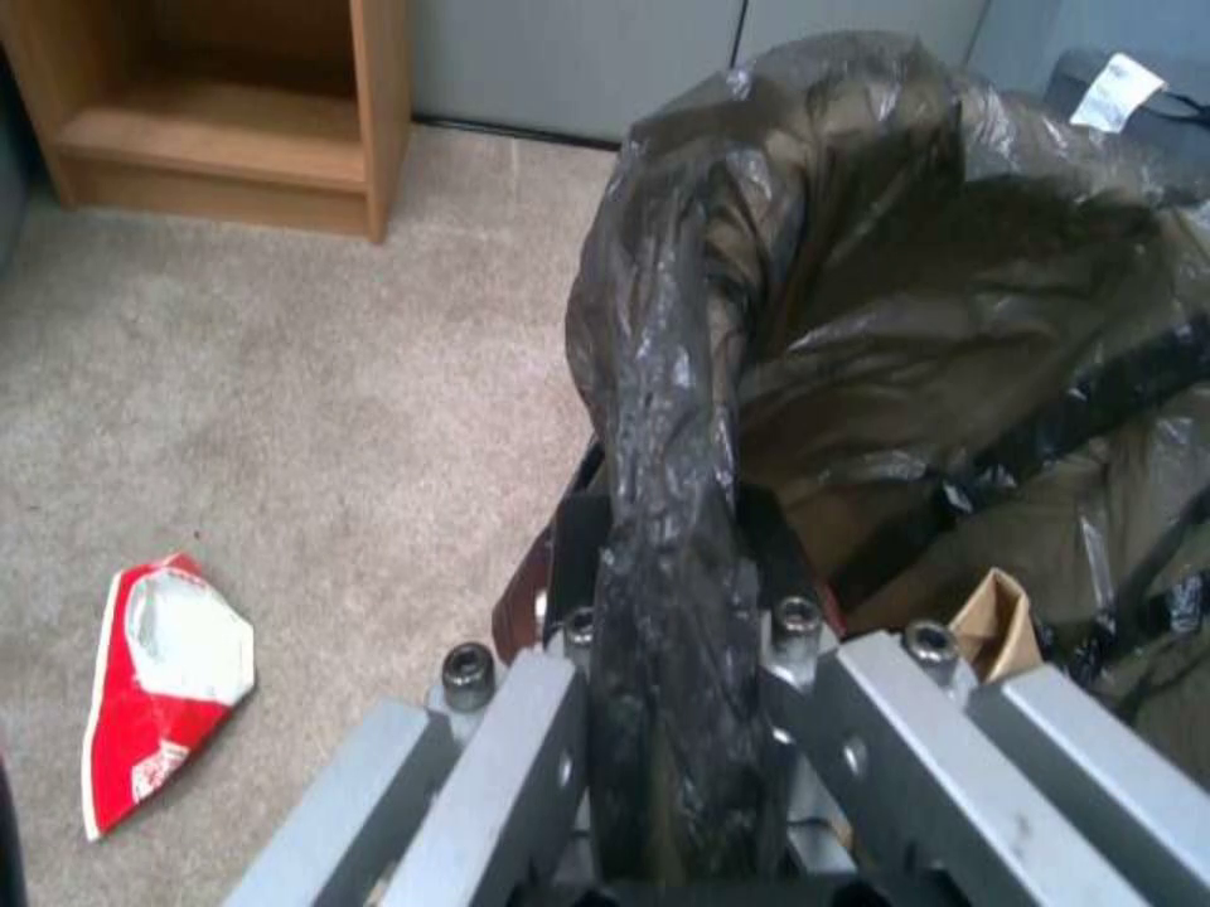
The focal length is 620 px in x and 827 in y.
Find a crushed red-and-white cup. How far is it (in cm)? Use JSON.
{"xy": [159, 688], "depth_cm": 47.6}
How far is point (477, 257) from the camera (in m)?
0.941
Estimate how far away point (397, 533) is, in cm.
64.0
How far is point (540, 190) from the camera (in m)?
1.085
